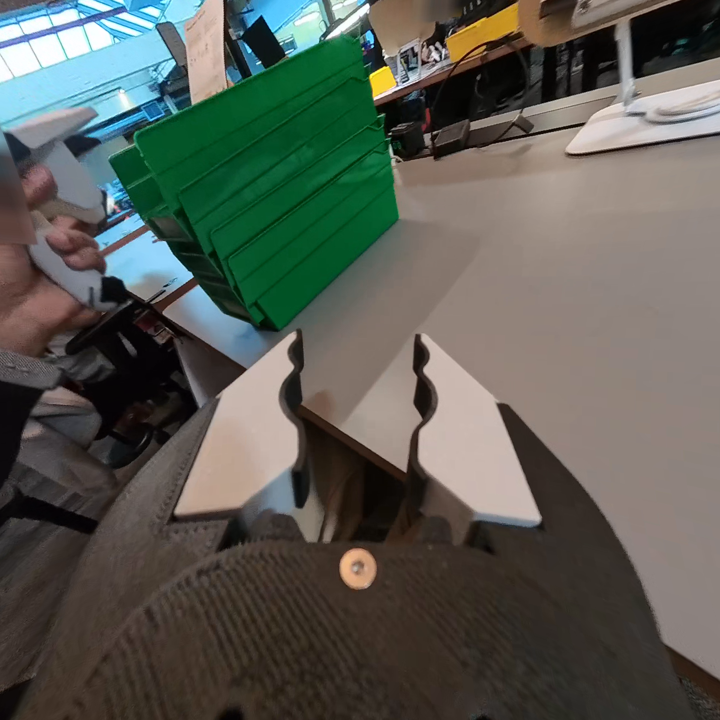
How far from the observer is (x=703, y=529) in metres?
0.127

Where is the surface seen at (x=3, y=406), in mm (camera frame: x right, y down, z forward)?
(-276, 36, 234)

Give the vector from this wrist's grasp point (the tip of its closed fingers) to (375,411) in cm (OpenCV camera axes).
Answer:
(1.2, 5.4, 8.0)

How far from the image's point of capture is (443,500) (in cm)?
6.8

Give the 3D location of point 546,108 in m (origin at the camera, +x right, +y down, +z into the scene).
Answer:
(0.350, -0.472, 0.566)

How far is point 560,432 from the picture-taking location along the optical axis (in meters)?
0.174

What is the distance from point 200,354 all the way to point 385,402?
2.042 feet

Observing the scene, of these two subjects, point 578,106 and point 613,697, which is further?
point 578,106

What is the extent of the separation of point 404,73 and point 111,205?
203.1 centimetres

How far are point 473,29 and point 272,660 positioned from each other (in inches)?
85.72

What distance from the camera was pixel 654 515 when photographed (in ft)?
0.445

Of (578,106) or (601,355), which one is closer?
(601,355)

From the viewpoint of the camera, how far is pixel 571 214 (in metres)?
0.313

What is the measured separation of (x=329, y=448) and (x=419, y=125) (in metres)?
0.706

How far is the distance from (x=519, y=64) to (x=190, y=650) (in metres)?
2.188

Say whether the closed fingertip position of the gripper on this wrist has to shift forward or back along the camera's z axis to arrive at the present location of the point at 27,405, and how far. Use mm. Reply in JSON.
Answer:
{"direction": "forward", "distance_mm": 98}

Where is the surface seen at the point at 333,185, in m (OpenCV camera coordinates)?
(-0.031, -0.208, 0.360)

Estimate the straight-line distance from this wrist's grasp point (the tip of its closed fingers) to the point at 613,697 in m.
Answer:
0.132

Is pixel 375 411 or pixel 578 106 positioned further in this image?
pixel 578 106

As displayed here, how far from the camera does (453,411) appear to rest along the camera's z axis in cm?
8.7

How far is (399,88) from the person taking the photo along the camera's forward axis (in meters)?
1.746

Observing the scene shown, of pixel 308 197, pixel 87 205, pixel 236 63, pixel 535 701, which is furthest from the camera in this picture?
pixel 236 63

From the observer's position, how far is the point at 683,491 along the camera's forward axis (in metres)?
0.138

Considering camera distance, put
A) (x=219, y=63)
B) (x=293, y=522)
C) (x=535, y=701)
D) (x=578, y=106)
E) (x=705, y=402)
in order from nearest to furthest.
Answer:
(x=535, y=701)
(x=293, y=522)
(x=705, y=402)
(x=578, y=106)
(x=219, y=63)

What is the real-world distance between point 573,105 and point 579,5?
28.5cm

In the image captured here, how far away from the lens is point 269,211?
0.315m

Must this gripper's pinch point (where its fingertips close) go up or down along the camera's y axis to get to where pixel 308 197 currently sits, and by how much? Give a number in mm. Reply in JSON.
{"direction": "up", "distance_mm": 168}
